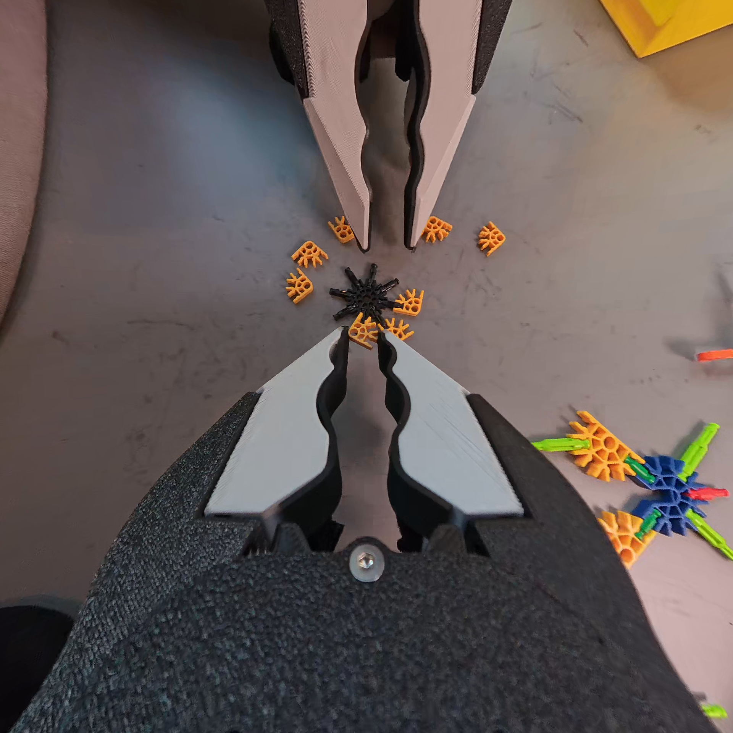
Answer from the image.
**Question:** What's the depth of the spot at pixel column 133, row 407 in this frame?
**Answer:** Maybe 0.159 m.

**Question:** Let me know the depth of the spot at pixel column 422, row 360.
**Answer:** It's 0.112 m away.

**Question:** Using depth, how far is the spot at pixel column 168, row 451 from the spot at pixel column 422, row 360?
**Answer:** 0.136 m or so.

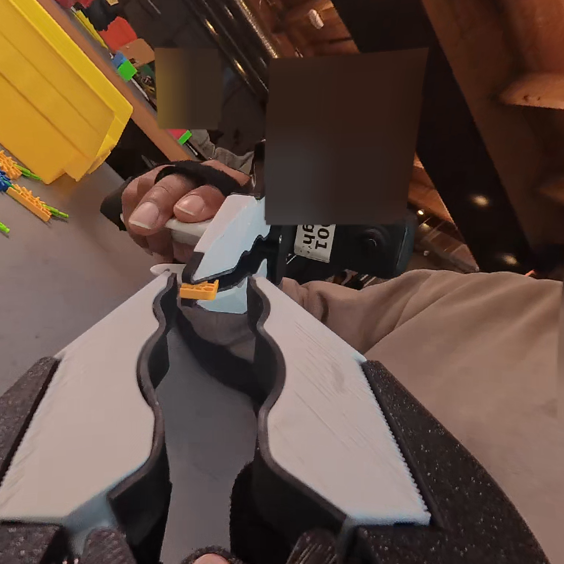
**Question:** What's the depth of the spot at pixel column 220, row 413 in this frame?
**Answer:** Maybe 0.356 m.

**Question:** Let me know the depth of the spot at pixel column 133, row 547.
**Answer:** It's 0.167 m away.

**Question:** Using depth, how far is the spot at pixel column 121, row 372 from the spot at pixel column 133, row 547?
**Answer:** 0.136 m or so.

